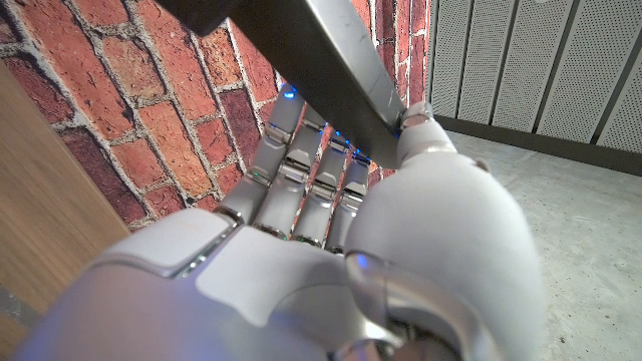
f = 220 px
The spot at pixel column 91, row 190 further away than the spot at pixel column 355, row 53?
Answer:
yes
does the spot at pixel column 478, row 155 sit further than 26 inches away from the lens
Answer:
yes
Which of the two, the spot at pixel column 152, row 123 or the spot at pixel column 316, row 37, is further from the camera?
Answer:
Between the spot at pixel column 152, row 123 and the spot at pixel column 316, row 37, the one lying at greater depth is the spot at pixel column 152, row 123.
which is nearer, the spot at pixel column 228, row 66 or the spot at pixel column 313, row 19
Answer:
Weighing the spot at pixel column 228, row 66 against the spot at pixel column 313, row 19 for camera distance, the nearer is the spot at pixel column 313, row 19.
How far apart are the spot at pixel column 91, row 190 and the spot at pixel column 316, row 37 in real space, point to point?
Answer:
From the spot at pixel column 91, row 190 to the spot at pixel column 316, row 37 it is 20 inches.
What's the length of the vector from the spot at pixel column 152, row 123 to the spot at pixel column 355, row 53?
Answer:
The direct distance between the spot at pixel column 152, row 123 and the spot at pixel column 355, row 53 works out to 19 inches.
